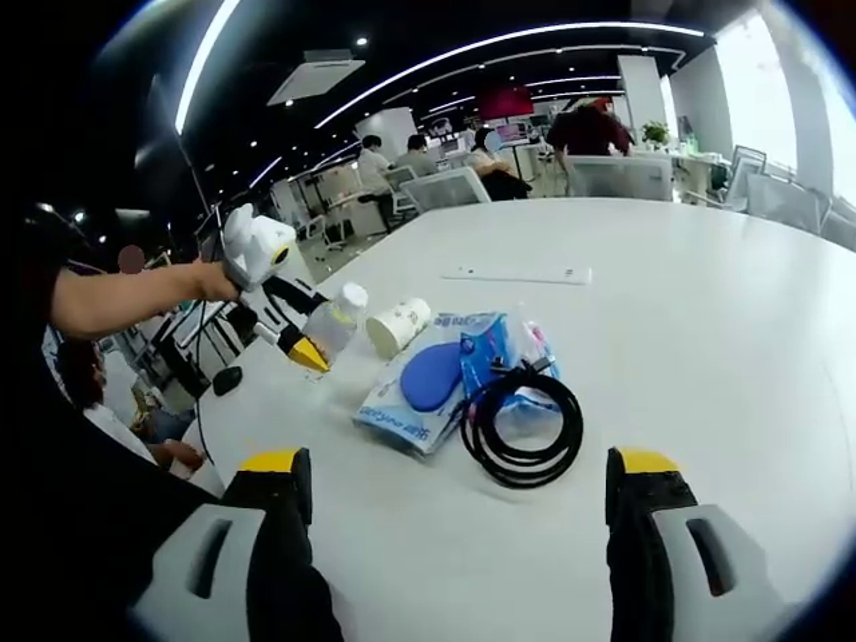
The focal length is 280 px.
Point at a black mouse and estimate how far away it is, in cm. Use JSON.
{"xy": [228, 377], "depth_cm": 49.4}
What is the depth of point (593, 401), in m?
0.272
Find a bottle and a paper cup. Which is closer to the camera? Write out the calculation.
Bottle: at (331, 327), depth: about 28.8 cm
Paper cup: at (391, 328), depth: about 40.3 cm
Comparison: 28.8 < 40.3
Closer: bottle
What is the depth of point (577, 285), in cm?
45.0
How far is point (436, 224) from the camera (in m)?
0.994
